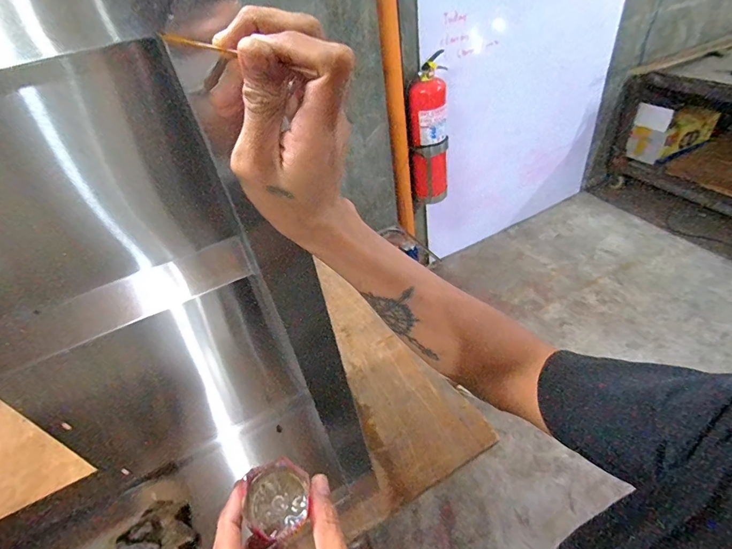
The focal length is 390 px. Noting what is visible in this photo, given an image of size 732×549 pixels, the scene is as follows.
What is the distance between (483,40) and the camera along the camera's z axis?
164.2cm

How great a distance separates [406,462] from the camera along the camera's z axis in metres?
0.741

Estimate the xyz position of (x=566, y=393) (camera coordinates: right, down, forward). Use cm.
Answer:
(16.9, 9.9, 32.9)

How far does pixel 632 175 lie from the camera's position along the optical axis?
7.652ft

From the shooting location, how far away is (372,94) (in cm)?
137.9

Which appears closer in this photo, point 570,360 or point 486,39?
point 570,360

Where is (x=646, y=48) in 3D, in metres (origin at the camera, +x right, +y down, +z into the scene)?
(1.487, -1.198, 2.079)

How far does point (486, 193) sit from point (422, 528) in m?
1.537

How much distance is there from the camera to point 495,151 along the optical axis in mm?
2072

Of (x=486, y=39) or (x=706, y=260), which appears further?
(x=706, y=260)

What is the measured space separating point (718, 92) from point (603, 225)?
2.520ft

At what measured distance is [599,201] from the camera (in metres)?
2.326

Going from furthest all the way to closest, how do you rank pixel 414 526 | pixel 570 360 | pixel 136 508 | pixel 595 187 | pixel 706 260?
pixel 595 187
pixel 706 260
pixel 414 526
pixel 136 508
pixel 570 360

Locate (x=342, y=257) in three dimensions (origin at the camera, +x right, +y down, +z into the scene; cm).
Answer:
(-1.8, -1.3, 29.9)

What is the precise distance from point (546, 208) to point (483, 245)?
23.08 inches

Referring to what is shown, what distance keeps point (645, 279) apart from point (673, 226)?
0.465 meters

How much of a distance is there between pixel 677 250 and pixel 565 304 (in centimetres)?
71.9

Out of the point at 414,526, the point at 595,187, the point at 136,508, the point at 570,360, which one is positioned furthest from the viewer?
the point at 595,187

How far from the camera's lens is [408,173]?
5.539 feet

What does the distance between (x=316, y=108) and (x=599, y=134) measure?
102.28 inches

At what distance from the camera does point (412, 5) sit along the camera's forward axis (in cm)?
141.4

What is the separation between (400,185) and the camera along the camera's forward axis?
5.461 ft
